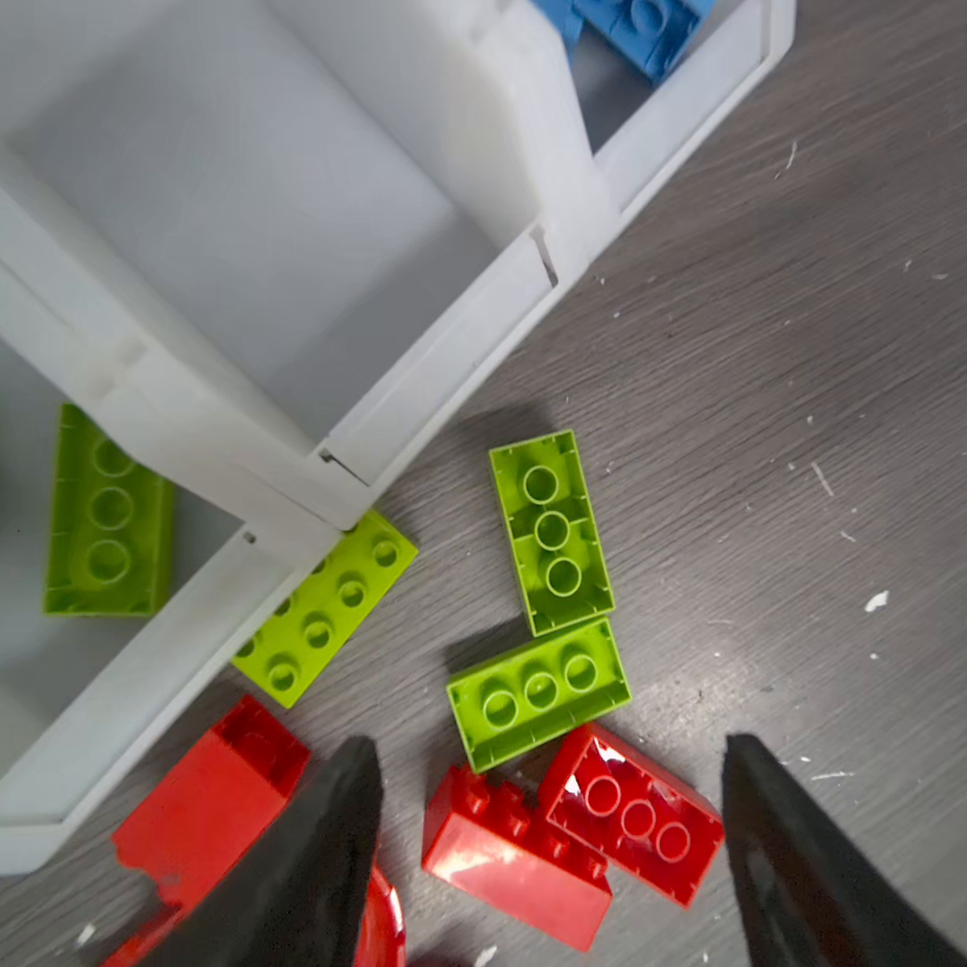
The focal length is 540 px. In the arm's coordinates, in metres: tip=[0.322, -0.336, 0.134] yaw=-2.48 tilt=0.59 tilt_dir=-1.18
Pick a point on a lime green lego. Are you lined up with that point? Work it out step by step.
Lime green lego: at (292, 649)
Spot straight below the gripper: (485, 636)
Offset right in the image ≈ -0.065 m
Offset up in the image ≈ 0.003 m
Image right, in the arm's axes = (cos(yaw), sin(yaw)) = (cos(-2.48), sin(-2.48)) = (-0.789, -0.614)
Image up, in the arm's axes = (-sin(yaw), cos(yaw)) = (0.614, -0.789)
Move = offset right * image right + offset up * image up = -0.065 * (-0.789, -0.614) + 0.003 * (0.614, -0.789) = (0.053, 0.038) m
New position = tip + move = (0.322, -0.336) + (0.053, 0.038) = (0.375, -0.298) m
Length of the move = sqrt(0.053^2 + 0.038^2) = 0.065 m
Lined up (within 0.02 m)? 0.065 >= 0.02, so no
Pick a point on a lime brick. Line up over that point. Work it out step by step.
Lime brick: at (554, 682)
Spot straight below the gripper: (485, 636)
Offset right in the image ≈ 0.025 m
Offset up in the image ≈ -0.014 m
Image right, in the arm's axes = (cos(yaw), sin(yaw)) = (cos(-2.48), sin(-2.48)) = (-0.789, -0.614)
Image up, in the arm's axes = (-sin(yaw), cos(yaw)) = (0.614, -0.789)
Move = offset right * image right + offset up * image up = 0.025 * (-0.789, -0.614) + (-0.014) * (0.614, -0.789) = (-0.028, -0.004) m
New position = tip + move = (0.322, -0.336) + (-0.028, -0.004) = (0.294, -0.340) m
Length of the move = sqrt((-0.028)^2 + (-0.004)^2) = 0.028 m
Lined up before the move (within 0.02 m)? 0.028 >= 0.02, so no
